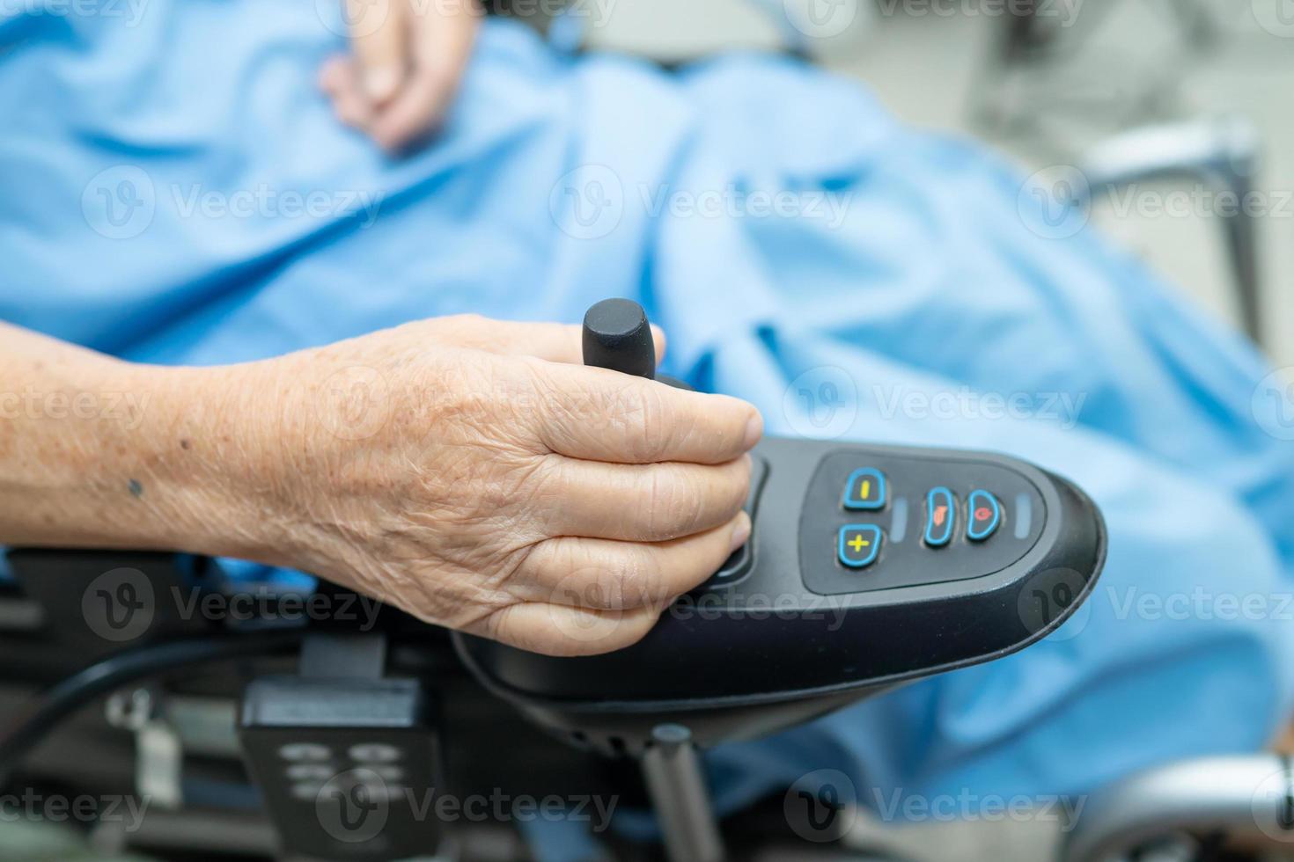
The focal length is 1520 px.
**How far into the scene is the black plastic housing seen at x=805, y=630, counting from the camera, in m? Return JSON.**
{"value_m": 0.331}

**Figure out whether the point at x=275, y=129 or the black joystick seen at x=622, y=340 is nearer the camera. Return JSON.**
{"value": "black joystick seen at x=622, y=340"}

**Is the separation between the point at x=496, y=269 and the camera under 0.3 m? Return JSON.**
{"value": false}

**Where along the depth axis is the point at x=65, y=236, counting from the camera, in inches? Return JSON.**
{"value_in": 17.3}

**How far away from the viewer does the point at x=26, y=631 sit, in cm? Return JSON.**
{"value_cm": 41.8}

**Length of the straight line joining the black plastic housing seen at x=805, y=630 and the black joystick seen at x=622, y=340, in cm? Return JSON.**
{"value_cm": 7.5}

